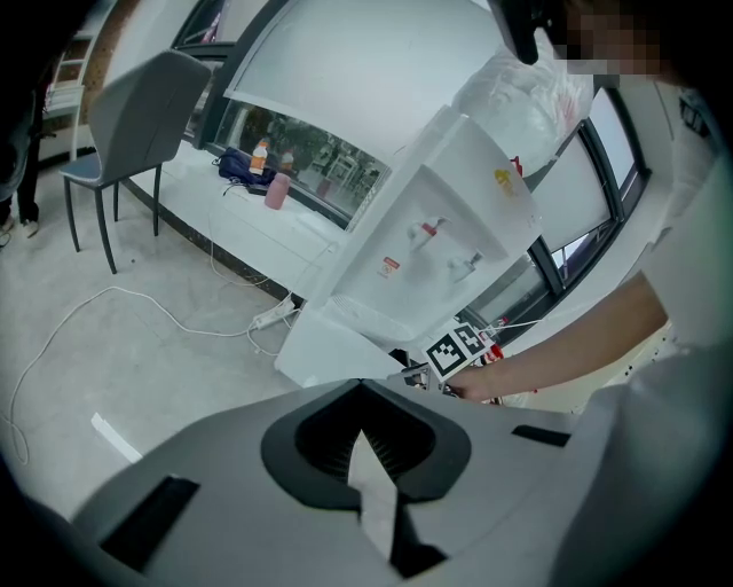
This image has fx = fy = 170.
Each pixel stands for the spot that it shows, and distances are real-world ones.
point-to-point distance pixel 439,267–pixel 269,325 - 70 centimetres
pixel 417,212 depth (from camera) - 28 centimetres
far object pixel 369,226 vs pixel 439,267 - Pixel 439,267
depth excess of pixel 269,325 over pixel 402,196 - 44 centimetres
